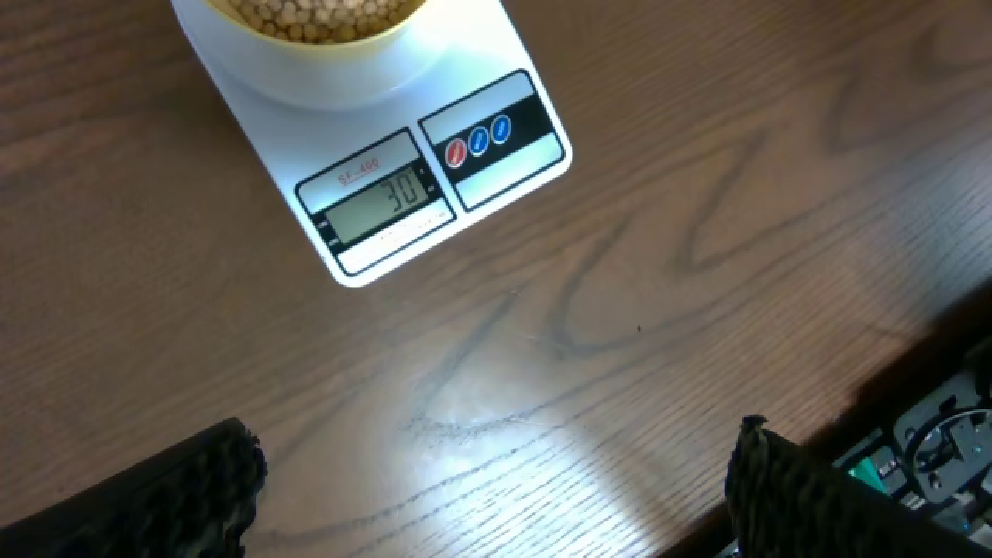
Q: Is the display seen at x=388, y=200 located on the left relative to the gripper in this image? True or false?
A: True.
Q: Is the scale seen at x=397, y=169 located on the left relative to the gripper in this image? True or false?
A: True.
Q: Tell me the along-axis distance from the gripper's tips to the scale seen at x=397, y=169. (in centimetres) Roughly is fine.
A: 20 centimetres.
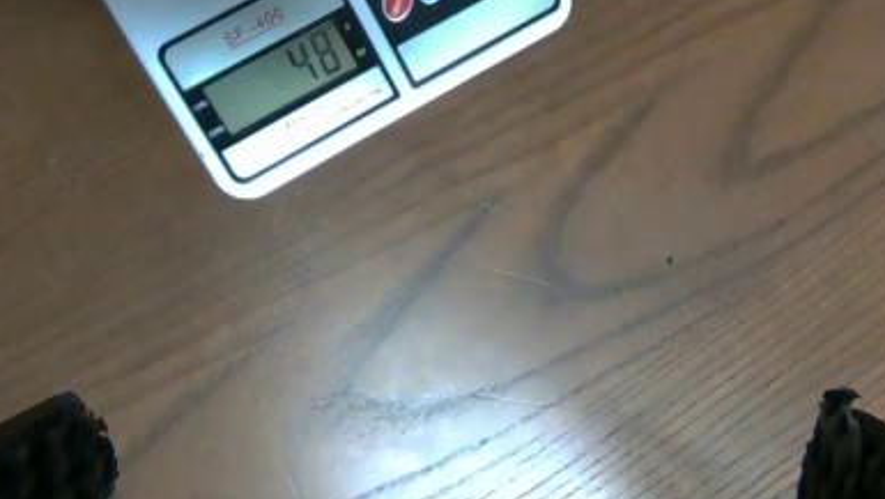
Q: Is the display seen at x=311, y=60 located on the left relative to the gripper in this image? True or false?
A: True.
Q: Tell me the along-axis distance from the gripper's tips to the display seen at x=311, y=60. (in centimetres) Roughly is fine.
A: 19 centimetres.
